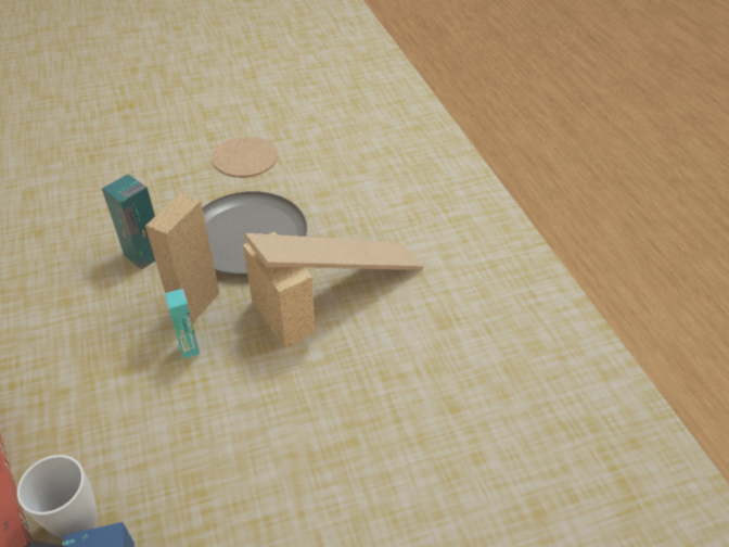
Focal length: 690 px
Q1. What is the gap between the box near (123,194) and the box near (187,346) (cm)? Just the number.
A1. 12

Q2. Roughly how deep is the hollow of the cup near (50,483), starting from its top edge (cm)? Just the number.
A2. 6

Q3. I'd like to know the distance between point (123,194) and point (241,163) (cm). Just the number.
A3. 23

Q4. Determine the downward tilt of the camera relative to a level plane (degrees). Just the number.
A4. 46

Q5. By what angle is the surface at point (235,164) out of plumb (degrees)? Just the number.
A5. 90

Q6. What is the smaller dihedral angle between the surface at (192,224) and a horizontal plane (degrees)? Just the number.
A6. 90

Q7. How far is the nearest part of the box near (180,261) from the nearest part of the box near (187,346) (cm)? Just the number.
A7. 2

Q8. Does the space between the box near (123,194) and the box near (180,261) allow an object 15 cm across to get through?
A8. No.

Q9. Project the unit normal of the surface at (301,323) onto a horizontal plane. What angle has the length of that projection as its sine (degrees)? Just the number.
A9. 90

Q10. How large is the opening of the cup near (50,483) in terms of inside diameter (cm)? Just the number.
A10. 5

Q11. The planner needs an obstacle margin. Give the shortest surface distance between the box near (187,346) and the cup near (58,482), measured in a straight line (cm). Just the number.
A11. 16

